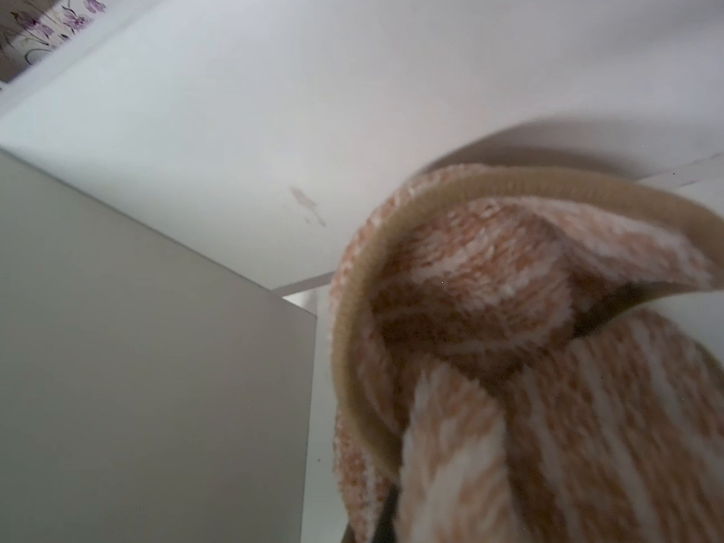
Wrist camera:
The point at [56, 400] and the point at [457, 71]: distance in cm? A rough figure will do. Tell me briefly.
It's about 11 cm.

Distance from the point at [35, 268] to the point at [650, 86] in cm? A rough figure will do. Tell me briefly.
Close to 13 cm.

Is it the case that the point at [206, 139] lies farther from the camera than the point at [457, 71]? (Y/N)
Y.

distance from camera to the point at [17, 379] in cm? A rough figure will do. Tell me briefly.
About 9 cm.

